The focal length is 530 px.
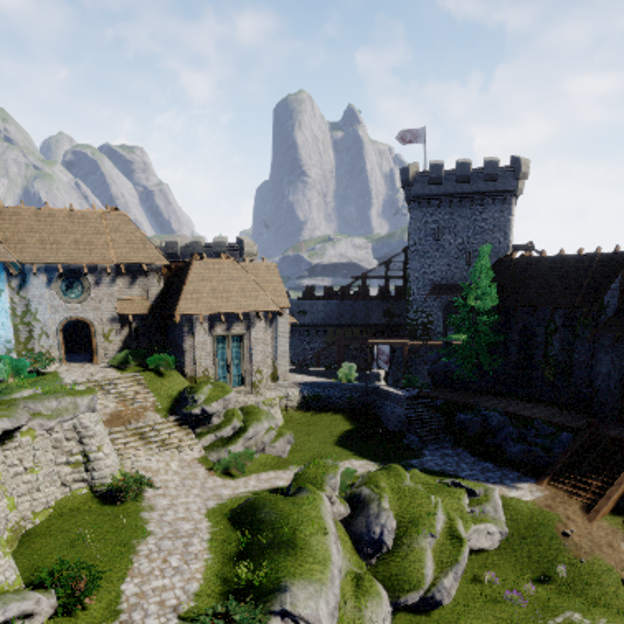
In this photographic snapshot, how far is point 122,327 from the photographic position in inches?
1294

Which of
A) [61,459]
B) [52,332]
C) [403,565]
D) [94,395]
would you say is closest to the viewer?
[403,565]

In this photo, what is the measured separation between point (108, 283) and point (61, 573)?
20562 mm

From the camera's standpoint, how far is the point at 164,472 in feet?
77.6

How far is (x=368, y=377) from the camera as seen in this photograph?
45.6m

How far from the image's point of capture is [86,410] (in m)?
21.1

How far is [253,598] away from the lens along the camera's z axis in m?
14.1

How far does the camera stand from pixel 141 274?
33.5 meters

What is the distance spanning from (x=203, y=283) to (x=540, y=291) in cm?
2170

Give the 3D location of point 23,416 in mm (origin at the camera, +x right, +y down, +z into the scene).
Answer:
(-10609, 3907, 18732)

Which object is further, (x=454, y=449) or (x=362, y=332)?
(x=362, y=332)

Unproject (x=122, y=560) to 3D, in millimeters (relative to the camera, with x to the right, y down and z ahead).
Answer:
(-6128, 8038, 15833)

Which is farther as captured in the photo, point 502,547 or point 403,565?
point 502,547

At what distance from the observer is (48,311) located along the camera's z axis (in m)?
30.4

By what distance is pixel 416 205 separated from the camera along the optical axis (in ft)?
183

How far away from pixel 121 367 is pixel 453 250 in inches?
1422

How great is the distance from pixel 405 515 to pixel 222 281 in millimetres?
19355

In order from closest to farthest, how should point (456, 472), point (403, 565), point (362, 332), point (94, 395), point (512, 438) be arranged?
point (403, 565), point (94, 395), point (456, 472), point (512, 438), point (362, 332)

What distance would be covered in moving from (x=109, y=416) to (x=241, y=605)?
52.0 feet

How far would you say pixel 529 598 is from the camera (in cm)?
1840

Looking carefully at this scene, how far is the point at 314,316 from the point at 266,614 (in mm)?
46999

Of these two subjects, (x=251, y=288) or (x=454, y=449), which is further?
(x=251, y=288)

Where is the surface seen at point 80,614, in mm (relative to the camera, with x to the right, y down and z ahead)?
(-6511, 8472, 13436)
